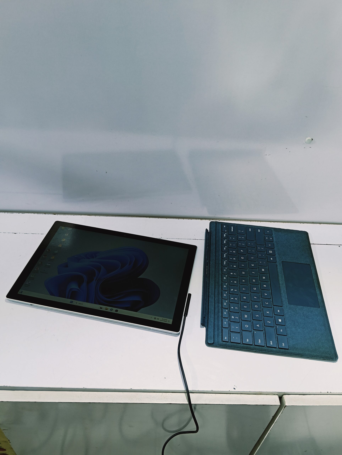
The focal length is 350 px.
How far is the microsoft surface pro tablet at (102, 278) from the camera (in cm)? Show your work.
Edge pixels: (27, 263), (187, 295)
Physical size ≈ 29.5 cm
Apparent size = sqrt((187 - 27)^2 + (295 - 263)^2) = 163 px
Depth = focal length * physical size / apparent size = 350 * 29.5 / 163 = 63.3 cm
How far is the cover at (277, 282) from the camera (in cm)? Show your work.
Edge pixels: (270, 227), (270, 354)
Physical size ≈ 23.3 cm
Apparent size = 354 - 227 = 127 px
Depth = focal length * physical size / apparent size = 350 * 23.3 / 127 = 64.2 cm
